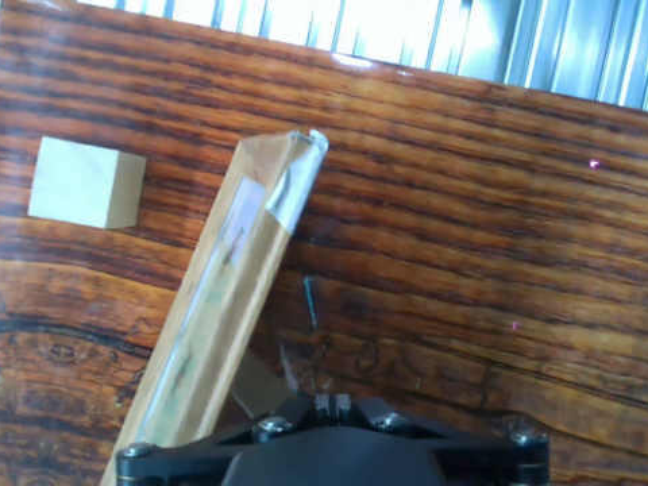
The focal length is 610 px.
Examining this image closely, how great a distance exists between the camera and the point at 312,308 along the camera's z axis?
513 mm

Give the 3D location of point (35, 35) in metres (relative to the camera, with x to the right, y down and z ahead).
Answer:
(-0.234, -0.169, 0.505)

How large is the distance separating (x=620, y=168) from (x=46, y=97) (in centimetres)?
47.5

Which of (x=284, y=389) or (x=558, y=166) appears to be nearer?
(x=284, y=389)

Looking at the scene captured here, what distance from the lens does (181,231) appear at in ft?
1.683

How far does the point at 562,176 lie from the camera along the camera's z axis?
0.500 meters

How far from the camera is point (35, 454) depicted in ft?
1.722

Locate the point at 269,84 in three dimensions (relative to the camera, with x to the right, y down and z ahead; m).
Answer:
(-0.045, -0.131, 0.504)

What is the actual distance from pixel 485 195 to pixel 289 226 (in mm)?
287

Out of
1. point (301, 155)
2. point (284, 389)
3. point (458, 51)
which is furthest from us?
point (458, 51)

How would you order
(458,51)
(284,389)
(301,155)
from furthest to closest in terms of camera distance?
(458,51), (284,389), (301,155)

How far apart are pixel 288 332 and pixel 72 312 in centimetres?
18.1

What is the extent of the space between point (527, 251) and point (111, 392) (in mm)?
367

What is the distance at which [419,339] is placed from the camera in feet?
1.677

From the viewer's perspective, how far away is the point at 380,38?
500 mm

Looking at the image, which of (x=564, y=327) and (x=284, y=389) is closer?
(x=284, y=389)

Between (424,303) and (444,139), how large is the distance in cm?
13.7

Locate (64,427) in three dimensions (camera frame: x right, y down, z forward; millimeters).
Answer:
(-218, 154, 523)

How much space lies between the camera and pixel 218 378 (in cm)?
26.5

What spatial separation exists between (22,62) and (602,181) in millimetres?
486

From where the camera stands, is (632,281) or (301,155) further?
(632,281)

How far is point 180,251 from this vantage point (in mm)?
514

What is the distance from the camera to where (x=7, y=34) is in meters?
0.505
